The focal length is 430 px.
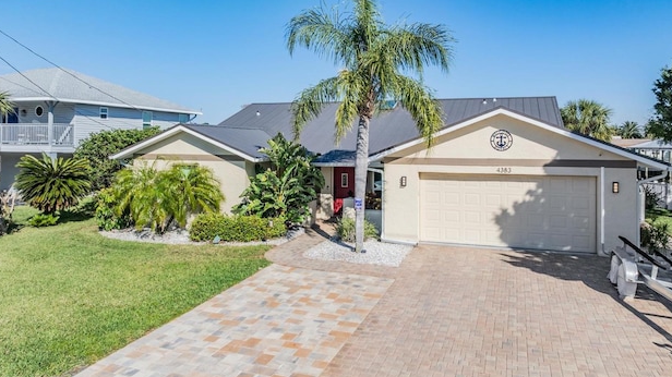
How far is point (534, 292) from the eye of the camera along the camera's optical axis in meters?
8.98

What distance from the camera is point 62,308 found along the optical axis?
802 cm

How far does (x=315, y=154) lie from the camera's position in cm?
1724

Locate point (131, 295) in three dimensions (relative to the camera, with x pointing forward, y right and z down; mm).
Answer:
(8800, -4177, 2193)

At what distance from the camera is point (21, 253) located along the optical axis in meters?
12.4

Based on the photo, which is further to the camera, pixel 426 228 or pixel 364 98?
pixel 426 228

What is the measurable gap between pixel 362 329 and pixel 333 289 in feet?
6.89

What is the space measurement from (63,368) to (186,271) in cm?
481

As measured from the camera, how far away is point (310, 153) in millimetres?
17052

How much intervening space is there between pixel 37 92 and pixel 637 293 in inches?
1153

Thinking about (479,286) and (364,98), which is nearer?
(479,286)

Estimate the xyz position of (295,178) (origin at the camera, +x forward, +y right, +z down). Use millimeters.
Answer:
(14906, -1413, -361)

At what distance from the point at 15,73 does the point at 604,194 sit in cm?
3465

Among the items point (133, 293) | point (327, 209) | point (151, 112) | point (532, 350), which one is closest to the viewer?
point (532, 350)

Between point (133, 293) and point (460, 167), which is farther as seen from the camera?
point (460, 167)

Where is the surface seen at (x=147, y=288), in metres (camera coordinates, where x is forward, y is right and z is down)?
(9.32, -4.07, 2.16)

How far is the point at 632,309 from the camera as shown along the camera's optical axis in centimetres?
792

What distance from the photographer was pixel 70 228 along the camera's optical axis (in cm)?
1647

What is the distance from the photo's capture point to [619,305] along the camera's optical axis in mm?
8145

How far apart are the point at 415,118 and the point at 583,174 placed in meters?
4.84

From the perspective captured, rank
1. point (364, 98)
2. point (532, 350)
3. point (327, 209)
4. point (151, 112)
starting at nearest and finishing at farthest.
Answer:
point (532, 350) < point (364, 98) < point (327, 209) < point (151, 112)

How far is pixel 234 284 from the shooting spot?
9.47 metres

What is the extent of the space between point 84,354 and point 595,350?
7.41 metres
